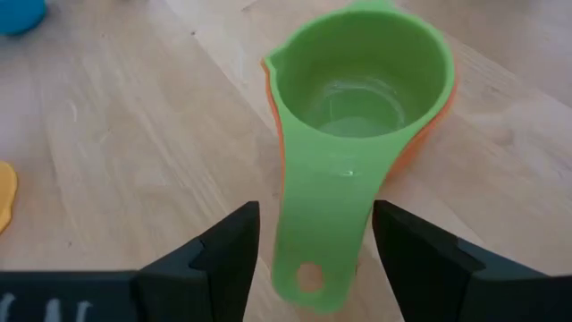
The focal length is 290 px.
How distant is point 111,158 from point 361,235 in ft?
0.585

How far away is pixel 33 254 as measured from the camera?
0.174 metres

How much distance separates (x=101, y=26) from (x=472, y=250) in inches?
13.15

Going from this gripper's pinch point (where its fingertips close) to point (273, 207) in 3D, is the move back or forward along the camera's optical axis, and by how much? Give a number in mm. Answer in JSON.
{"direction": "forward", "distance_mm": 50}

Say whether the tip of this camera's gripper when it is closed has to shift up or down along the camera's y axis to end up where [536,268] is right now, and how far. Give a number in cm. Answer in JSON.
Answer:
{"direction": "down", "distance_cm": 2.8}

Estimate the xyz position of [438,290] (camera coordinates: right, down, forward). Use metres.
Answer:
(0.035, 0.030, 0.067)

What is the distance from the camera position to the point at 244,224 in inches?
3.22

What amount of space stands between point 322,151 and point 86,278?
8.2 cm

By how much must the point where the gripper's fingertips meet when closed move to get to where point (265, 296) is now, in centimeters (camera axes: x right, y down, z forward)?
(-2.1, 4.6, 3.1)

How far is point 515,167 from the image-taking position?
5.77 inches

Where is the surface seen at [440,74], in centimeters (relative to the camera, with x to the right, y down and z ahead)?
(6.6, -3.8, 12.4)

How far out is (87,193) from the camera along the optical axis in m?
0.187

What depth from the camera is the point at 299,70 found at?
146 millimetres

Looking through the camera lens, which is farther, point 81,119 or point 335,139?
point 81,119

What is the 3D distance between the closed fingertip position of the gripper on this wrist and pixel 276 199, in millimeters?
55

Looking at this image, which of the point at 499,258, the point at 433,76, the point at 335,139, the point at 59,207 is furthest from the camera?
the point at 59,207

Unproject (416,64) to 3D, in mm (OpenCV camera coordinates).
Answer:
(62, -47, 137)

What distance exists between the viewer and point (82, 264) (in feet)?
0.542

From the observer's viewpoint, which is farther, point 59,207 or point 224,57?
point 224,57

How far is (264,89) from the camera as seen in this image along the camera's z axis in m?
0.199

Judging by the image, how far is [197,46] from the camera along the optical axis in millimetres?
232

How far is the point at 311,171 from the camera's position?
4.07 inches

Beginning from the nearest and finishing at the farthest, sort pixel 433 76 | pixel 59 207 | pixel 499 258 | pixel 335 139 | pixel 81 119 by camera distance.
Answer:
1. pixel 499 258
2. pixel 335 139
3. pixel 433 76
4. pixel 59 207
5. pixel 81 119

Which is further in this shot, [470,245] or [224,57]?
[224,57]

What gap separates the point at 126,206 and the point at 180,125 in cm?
6.2

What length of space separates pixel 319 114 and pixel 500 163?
0.320ft

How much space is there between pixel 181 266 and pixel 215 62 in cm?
19.1
